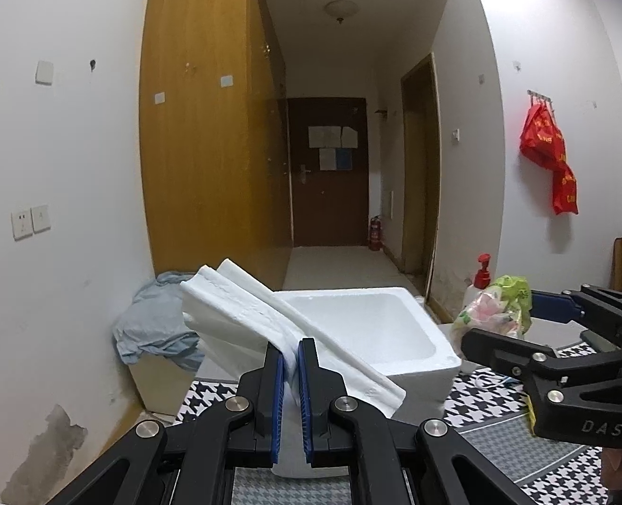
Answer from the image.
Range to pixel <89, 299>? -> Approx. 0.89 m
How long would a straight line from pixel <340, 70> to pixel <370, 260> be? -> Approx. 2.59 m
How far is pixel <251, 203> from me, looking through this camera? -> Approx. 1.38 m
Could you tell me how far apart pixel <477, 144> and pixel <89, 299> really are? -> Approx. 2.09 m
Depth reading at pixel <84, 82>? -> Approx. 0.75 m
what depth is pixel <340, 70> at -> Approx. 3.37 m
